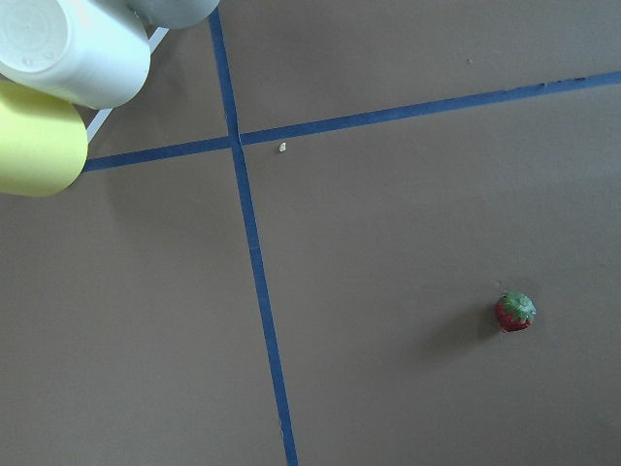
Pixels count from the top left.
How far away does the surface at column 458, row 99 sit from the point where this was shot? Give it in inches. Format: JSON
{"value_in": 15.0}
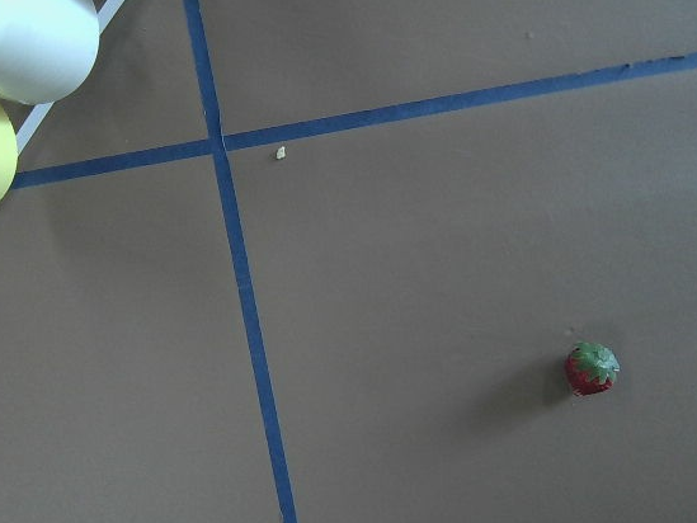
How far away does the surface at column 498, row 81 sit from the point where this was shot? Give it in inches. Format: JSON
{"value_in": 14.9}
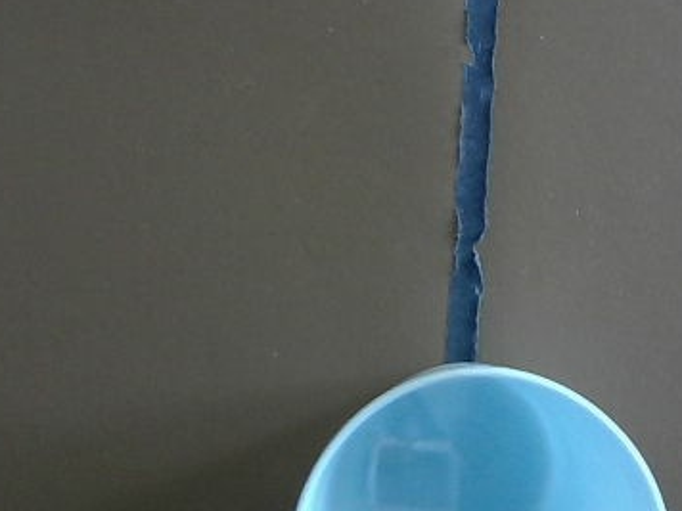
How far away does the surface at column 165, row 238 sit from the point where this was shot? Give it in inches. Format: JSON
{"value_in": 10.6}
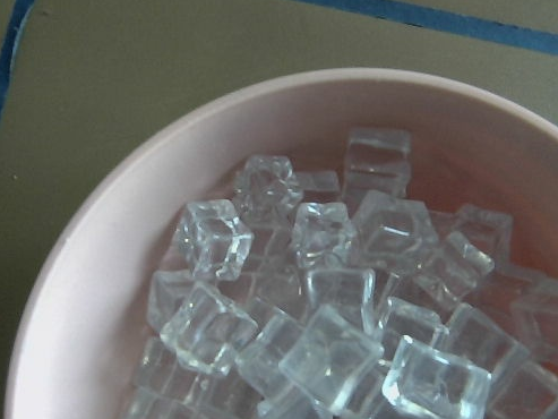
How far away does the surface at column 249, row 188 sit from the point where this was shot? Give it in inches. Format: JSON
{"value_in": 7.8}
